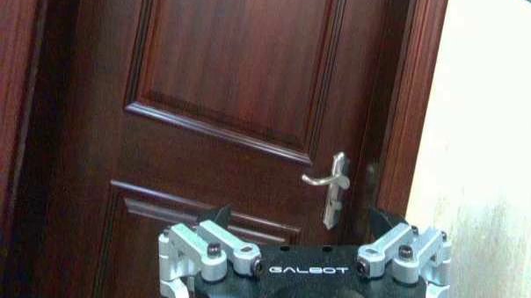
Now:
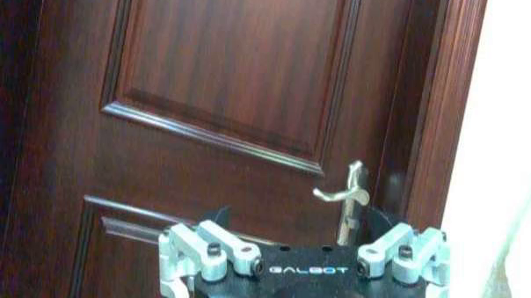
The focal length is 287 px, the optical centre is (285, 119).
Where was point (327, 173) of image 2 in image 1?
[314, 162]
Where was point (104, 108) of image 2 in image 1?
[127, 107]
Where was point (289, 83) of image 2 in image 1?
[283, 86]
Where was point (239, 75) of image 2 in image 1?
[240, 79]
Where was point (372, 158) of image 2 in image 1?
[353, 150]
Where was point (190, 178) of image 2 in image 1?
[199, 166]
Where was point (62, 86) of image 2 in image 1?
[92, 88]
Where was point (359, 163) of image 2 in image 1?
[341, 153]
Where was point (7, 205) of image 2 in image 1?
[47, 187]
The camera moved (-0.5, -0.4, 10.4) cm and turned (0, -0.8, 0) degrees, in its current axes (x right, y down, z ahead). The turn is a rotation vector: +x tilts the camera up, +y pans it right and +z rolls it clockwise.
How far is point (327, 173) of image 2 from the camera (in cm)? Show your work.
Same point in image 1: (314, 162)
Lens distortion: small, but non-square pixels can throw off triangulation
Estimated depth: about 60.3 cm
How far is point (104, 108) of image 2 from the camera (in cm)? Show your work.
Same point in image 1: (127, 107)
Lens distortion: small
With the camera's turn undone = (127, 107) rotated by (0, 0.8, 0) degrees = (132, 107)
Shift in x = 132 - 104 = 28 px
Pixels from centre = 132 - 285 = -153 px
Depth = (focal length * move right - pixels from centre * move ahead) / shift = (287 * (-0.5) - (-153) * 10.4) / 28 = (-143.5 - (-1591.2)) / 28 = 1447.7 / 28 = 51.7 cm
